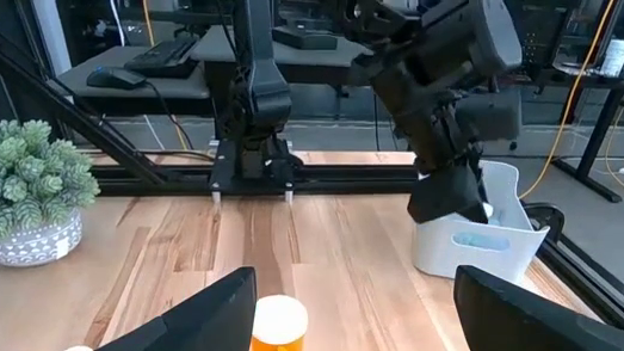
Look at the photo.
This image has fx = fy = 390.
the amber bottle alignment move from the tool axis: Left 4.5 cm, down 13.2 cm.
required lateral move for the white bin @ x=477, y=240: Right.
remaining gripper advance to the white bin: 28.2 cm.
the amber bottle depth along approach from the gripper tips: 13.3 cm.
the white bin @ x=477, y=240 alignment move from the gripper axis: Right 15.1 cm, down 11.4 cm.
